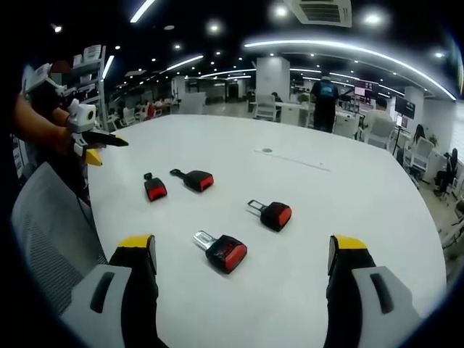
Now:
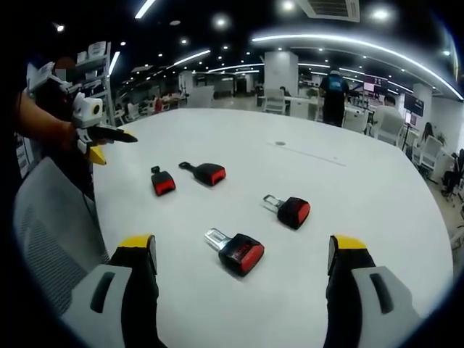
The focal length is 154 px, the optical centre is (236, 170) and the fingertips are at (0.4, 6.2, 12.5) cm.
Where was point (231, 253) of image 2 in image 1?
[216, 252]
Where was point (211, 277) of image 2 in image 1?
[199, 274]
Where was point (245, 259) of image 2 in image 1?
[229, 257]
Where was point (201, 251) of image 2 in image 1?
[191, 251]
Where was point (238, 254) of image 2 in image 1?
[222, 253]
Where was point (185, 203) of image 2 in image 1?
[176, 208]
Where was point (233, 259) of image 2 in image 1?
[218, 257]
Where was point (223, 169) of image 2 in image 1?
[211, 176]
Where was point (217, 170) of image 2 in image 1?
[206, 177]
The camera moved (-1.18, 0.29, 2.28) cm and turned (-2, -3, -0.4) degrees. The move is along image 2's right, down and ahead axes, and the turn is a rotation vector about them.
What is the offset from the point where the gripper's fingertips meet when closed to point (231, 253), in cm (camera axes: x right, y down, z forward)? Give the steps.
In image 1: (216, 252)
Lens distortion: too large to triangulate
Estimated depth ~ 17.8 cm
Right of the camera ~ -0.7 cm
Down from the camera ~ 10.6 cm
Offset = (right, down, depth) - fingertips = (-0.7, 10.6, 17.8) - (0.4, 6.2, 12.5) = (-1.1, 4.4, 5.3) cm
Between the fingers? no
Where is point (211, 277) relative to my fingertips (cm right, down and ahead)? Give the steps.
In image 1: (199, 274)
Lens distortion: too large to triangulate
Estimated depth ~ 16.7 cm
Right of the camera ~ -3.4 cm
Down from the camera ~ 14.2 cm
Offset = (right, down, depth) - fingertips = (-3.4, 14.2, 16.7) - (0.4, 6.2, 12.5) = (-3.8, 8.0, 4.2) cm
Between the fingers? no
